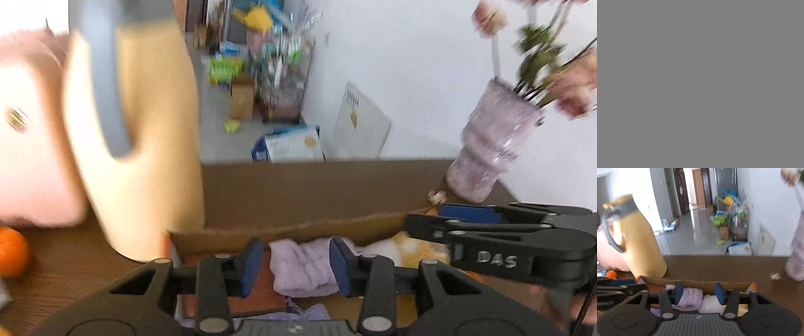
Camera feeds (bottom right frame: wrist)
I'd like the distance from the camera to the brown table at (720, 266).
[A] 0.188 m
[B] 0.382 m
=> [B] 0.382 m
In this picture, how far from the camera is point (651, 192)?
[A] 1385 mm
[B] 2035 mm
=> [B] 2035 mm
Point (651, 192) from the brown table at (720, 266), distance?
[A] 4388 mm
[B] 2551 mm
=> [B] 2551 mm
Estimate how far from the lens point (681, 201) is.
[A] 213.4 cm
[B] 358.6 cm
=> [B] 358.6 cm
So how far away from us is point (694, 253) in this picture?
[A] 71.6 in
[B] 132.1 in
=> [A] 71.6 in
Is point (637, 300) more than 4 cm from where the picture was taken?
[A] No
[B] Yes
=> [B] Yes
